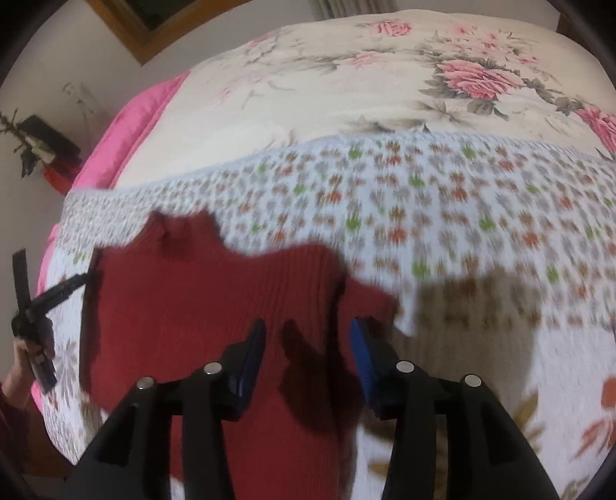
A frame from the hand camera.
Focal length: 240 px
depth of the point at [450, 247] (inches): 5.2
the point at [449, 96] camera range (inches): 7.5
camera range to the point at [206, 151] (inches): 12.0
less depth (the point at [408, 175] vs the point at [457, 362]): point at [457, 362]
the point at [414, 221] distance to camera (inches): 5.8
